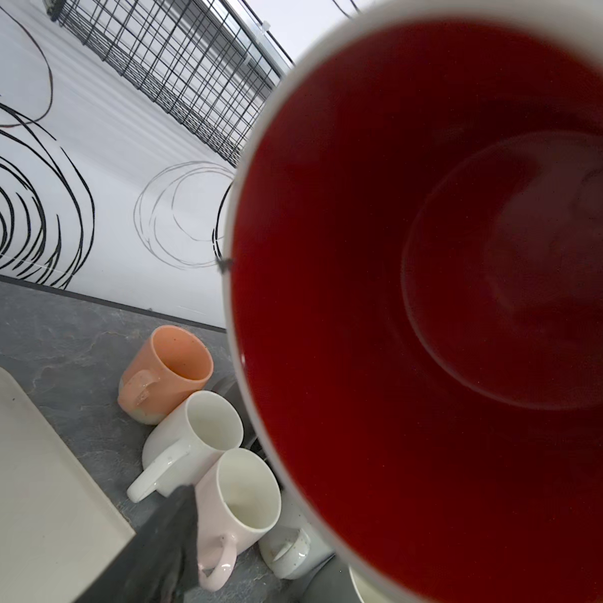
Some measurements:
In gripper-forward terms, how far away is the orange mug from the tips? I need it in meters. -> 0.254 meters
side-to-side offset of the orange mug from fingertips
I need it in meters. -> Left: 0.151 meters
